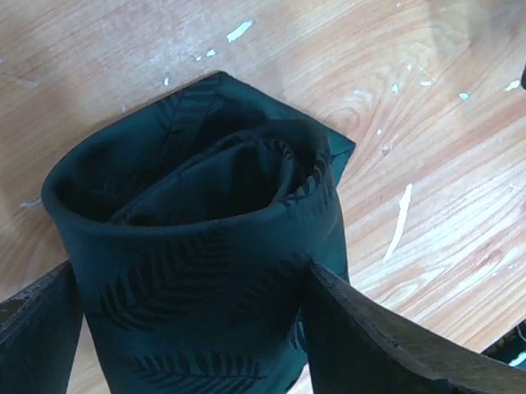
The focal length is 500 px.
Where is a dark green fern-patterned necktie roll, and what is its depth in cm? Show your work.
Location: (192, 205)
Opposite edges: (82, 301), (340, 211)
Size in the image = √((340 − 82)² + (301 − 211)²) = 273 px
Physical size ≈ 7.1 cm
Depth = focal length × physical size / size in the image = 500 × 7.1 / 273 = 13.0 cm
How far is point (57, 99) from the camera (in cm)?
13.7
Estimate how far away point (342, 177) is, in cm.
18.4
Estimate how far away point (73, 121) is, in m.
0.140
